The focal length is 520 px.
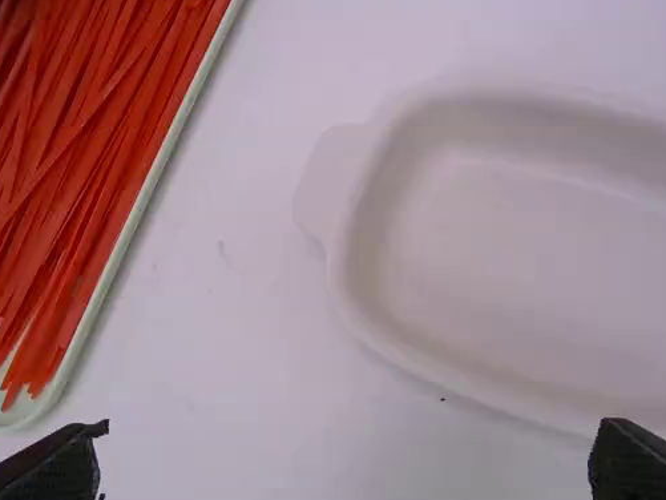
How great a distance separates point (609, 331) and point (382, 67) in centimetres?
19.0

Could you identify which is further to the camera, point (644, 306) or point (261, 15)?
point (261, 15)

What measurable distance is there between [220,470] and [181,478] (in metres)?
0.02

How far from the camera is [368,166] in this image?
246 mm

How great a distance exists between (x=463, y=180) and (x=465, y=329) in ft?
0.26

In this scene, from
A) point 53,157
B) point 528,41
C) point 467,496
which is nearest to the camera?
point 467,496

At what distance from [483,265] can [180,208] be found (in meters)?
0.17

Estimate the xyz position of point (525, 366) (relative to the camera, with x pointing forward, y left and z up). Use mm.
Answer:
(241, -91, -55)

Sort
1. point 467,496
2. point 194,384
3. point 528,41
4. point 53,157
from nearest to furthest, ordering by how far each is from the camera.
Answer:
point 467,496
point 194,384
point 528,41
point 53,157

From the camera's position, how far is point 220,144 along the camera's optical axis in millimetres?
313

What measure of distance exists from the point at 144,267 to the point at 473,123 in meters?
0.20

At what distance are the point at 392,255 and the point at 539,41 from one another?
15.1 cm

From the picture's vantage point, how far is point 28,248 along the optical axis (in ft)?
1.00

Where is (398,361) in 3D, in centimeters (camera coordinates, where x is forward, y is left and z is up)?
(21.9, -2.8, -4.7)

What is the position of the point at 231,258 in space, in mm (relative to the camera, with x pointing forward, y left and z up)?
(290, 56, -5)

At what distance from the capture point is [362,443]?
24.8 cm

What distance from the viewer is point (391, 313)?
0.26 metres

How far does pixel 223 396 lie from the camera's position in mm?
268

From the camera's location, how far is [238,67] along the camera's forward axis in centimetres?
32.7

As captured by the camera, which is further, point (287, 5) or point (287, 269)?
point (287, 5)

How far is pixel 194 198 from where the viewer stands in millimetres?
305

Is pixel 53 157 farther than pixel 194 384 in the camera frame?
Yes

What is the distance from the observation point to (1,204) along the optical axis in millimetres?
314
